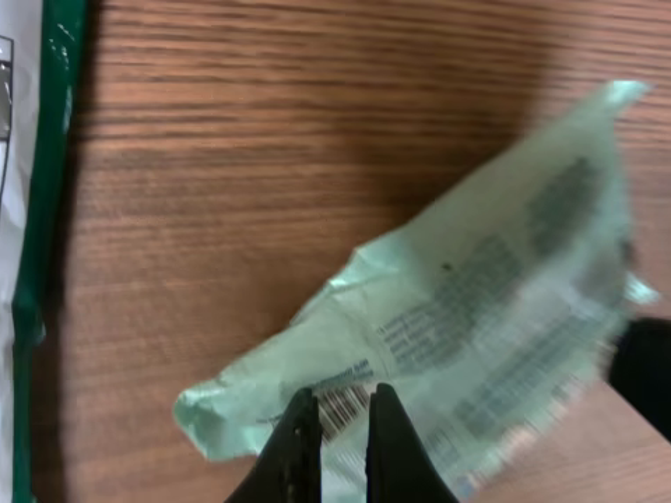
**From the camera's view, the space between the pale green packet at pixel (x=471, y=309) and the barcode at pixel (x=343, y=403) lies on which side of the barcode at pixel (x=343, y=403), right or left?**
right

**To list the pale green packet at pixel (x=471, y=309) after the barcode at pixel (x=343, y=403) when naming things across the image from one edge to the other, which edge, right or left, do you begin at?**
left

